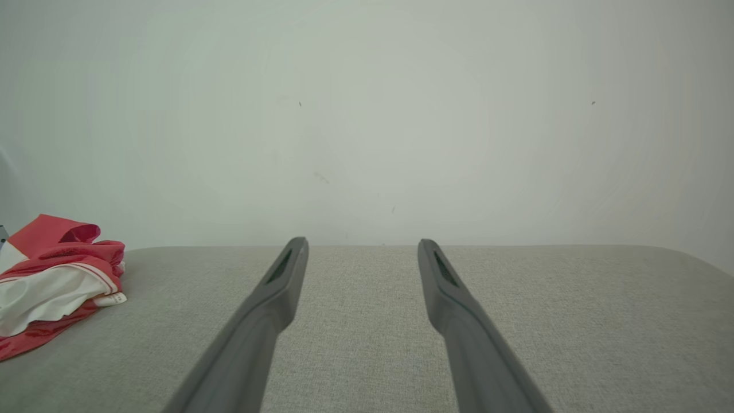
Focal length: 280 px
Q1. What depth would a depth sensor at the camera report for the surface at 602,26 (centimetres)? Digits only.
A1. 42.6

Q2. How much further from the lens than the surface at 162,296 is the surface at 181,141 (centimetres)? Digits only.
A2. 30.7

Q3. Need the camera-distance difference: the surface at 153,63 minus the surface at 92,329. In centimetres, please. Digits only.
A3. 29.6

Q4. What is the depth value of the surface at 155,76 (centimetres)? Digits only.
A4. 60.7

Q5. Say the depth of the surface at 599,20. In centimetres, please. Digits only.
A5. 42.4

